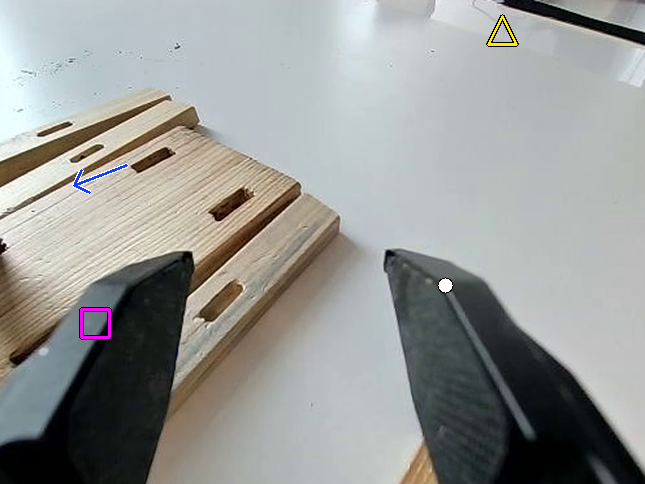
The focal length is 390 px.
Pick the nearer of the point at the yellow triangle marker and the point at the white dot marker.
the point at the white dot marker
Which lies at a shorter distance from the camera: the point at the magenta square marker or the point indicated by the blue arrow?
the point at the magenta square marker
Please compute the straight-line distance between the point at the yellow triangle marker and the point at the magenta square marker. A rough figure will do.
666 mm
